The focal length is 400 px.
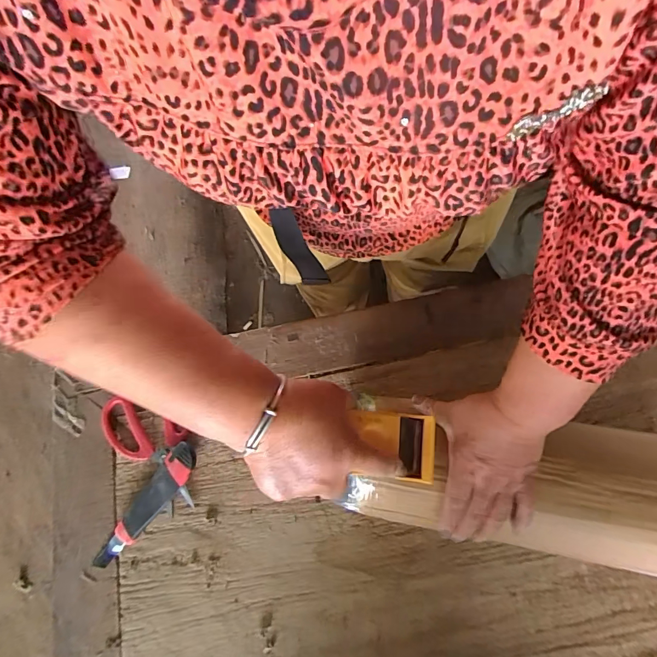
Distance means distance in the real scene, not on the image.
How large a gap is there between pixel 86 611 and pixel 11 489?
3.243 ft

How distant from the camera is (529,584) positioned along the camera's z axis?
0.493m

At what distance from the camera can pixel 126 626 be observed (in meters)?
0.492

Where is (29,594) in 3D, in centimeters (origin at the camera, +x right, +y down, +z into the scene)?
(-79.4, 70.5, 106.8)

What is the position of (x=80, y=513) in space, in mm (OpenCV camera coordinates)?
(-325, 242, 527)

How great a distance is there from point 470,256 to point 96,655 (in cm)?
69.4

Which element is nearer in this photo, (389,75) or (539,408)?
(389,75)

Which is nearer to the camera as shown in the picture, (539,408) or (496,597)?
(539,408)

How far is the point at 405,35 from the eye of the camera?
15.7 cm

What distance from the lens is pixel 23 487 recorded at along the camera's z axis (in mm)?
1223

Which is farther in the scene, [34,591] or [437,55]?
[34,591]

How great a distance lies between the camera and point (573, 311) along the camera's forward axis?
29.6 centimetres

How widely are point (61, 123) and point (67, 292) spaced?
94 mm

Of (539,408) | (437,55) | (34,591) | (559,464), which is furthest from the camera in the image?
(34,591)

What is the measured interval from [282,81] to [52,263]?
0.569ft

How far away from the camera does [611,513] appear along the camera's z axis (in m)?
0.402

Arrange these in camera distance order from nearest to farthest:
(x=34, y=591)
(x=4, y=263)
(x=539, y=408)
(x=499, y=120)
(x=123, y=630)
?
(x=499, y=120), (x=4, y=263), (x=539, y=408), (x=123, y=630), (x=34, y=591)

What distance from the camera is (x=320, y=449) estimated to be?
0.986 ft

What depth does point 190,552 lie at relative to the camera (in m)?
0.518

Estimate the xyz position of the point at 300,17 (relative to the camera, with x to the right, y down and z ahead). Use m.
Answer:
(-0.008, -0.093, 0.120)

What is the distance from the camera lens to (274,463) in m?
0.301

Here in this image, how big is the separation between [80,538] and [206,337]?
427 mm

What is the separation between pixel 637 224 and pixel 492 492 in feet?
0.872
